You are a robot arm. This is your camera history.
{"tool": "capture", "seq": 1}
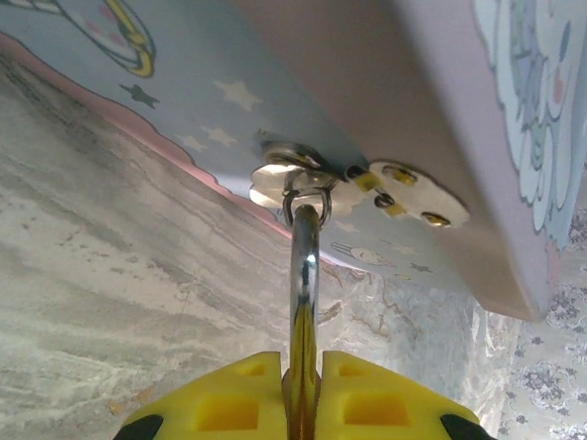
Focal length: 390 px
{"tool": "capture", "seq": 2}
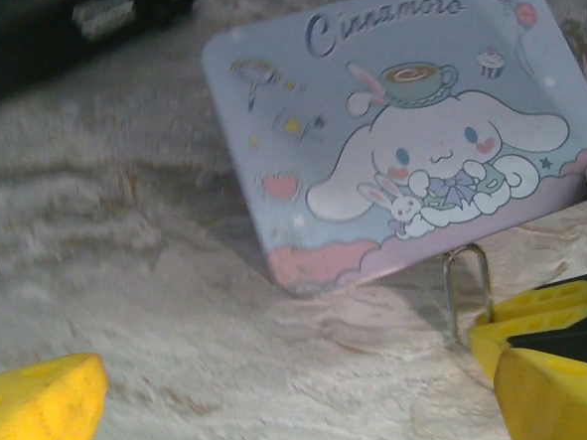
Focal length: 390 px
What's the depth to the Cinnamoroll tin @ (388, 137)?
Approx. 17.4 cm.
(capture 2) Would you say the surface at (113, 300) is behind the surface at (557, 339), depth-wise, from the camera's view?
Yep.
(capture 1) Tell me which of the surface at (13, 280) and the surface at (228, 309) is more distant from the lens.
The surface at (228, 309).
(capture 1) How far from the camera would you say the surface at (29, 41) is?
Approx. 6.4 cm.
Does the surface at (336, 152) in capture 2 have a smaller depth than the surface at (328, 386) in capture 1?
Nope.
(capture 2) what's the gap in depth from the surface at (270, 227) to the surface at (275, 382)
Approx. 5.7 cm.
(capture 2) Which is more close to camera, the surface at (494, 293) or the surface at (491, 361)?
The surface at (491, 361).
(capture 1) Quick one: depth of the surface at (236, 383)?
Approx. 7.2 cm.
